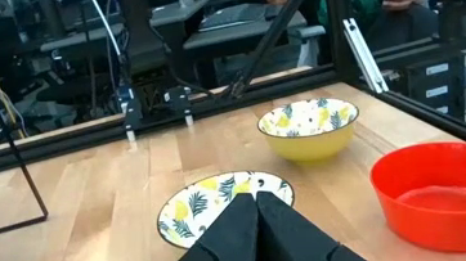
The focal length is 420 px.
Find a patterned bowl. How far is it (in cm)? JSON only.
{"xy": [195, 206], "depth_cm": 40.2}
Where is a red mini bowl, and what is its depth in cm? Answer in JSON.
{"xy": [452, 187], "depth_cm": 39.4}
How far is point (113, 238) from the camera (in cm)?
45.6
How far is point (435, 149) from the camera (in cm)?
39.4
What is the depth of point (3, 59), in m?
3.25
